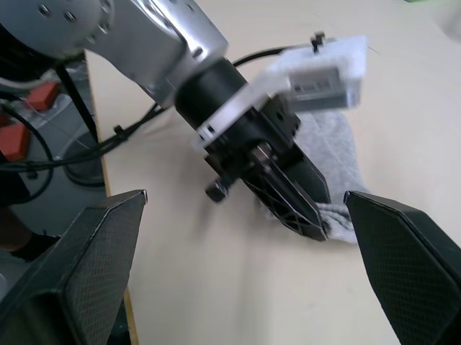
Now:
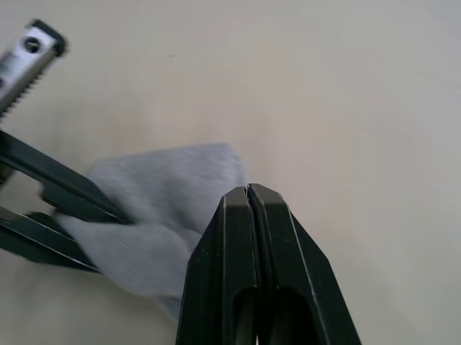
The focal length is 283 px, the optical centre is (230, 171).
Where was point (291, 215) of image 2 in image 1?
on the gripper
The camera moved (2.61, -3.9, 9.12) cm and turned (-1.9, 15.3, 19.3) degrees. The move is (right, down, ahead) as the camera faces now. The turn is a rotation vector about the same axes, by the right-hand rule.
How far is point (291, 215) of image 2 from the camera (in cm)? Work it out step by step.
In image 1: it moves with the camera, so can't triangulate
Depth ≈ 7.3 cm
